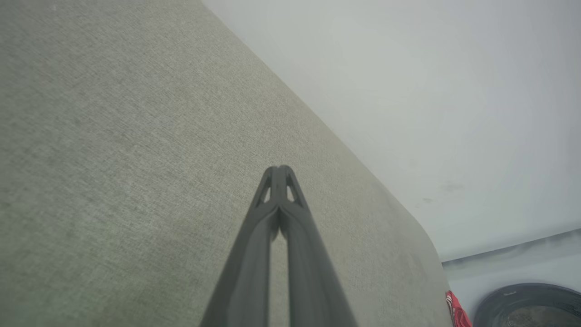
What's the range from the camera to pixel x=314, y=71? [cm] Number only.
60.3
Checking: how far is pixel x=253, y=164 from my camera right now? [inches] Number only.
9.4
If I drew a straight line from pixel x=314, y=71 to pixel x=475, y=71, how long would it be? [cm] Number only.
41.1
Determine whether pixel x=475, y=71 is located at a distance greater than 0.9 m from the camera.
No.
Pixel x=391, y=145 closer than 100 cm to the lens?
Yes.
